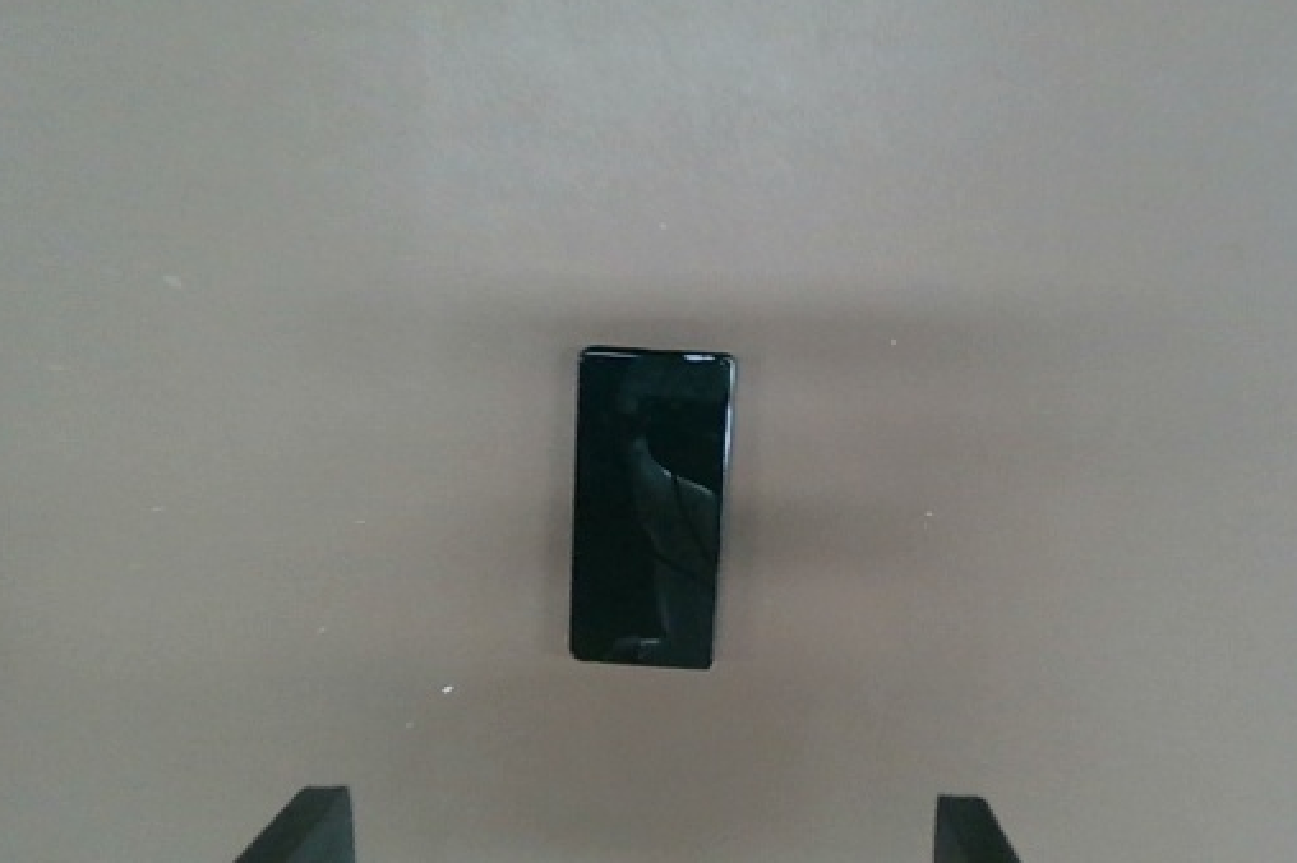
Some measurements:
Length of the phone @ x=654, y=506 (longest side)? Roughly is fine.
My estimate is 155 millimetres.
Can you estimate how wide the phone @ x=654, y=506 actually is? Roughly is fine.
Around 71 millimetres across.
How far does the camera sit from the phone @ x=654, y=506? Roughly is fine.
Close to 467 millimetres.
